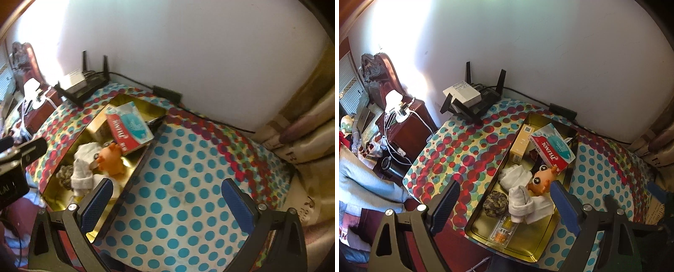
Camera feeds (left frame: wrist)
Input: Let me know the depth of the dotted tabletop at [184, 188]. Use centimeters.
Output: 26.6 cm.
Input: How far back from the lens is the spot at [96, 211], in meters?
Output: 0.073 m.
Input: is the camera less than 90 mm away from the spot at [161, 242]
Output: No.
